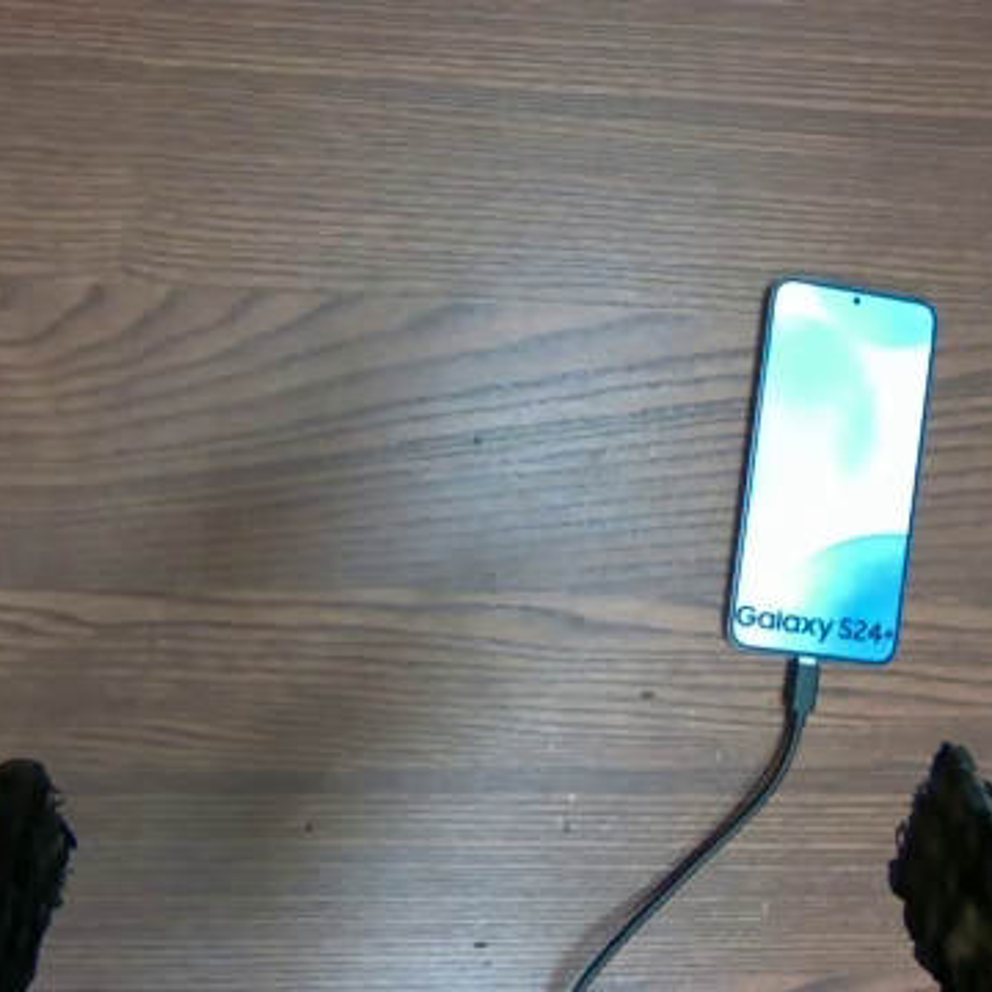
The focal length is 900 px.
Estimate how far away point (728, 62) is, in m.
0.389
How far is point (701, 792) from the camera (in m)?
0.382
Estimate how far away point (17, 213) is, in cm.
35.6
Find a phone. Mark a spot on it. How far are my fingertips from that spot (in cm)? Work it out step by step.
Where the fingertips would meet: at (490, 814), depth: about 9.5 cm
Phone: at (847, 348), depth: about 38.3 cm
Forward = object depth - fingertip depth = 38.3 - 9.5 = 28.8 cm
Right of the fingertips: about 15.0 cm
Down from the fingertips: about -9.8 cm
Distance = sqrt(forward^2 + right^2 + down^2) = sqrt(28.8^2 + 15.0^2 + (-9.8)^2) = 33.9 cm
